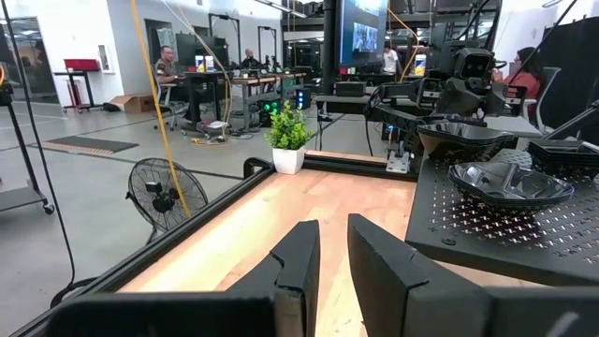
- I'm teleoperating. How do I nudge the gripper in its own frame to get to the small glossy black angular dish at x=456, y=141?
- right 17.9 centimetres; down 3.7 centimetres; forward 26.7 centimetres
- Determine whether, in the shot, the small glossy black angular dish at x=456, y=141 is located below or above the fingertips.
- above
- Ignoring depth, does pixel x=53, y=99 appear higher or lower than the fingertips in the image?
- higher
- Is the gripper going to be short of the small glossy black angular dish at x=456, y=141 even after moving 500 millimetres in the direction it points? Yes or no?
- no
